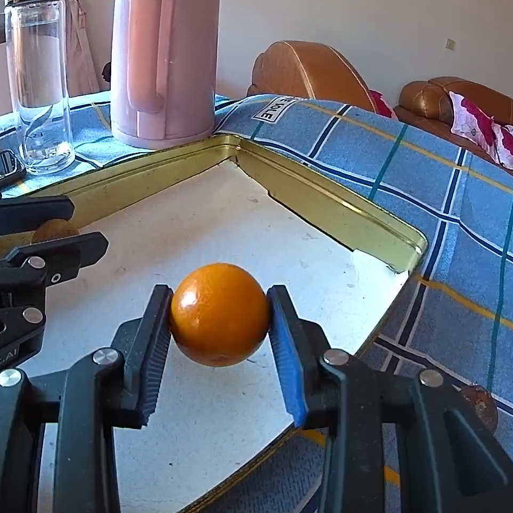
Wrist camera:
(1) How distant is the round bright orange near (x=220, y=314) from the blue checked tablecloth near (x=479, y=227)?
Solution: 0.290 m
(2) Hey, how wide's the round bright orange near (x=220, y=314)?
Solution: 0.035 m
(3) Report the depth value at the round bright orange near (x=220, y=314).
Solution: 0.099 m
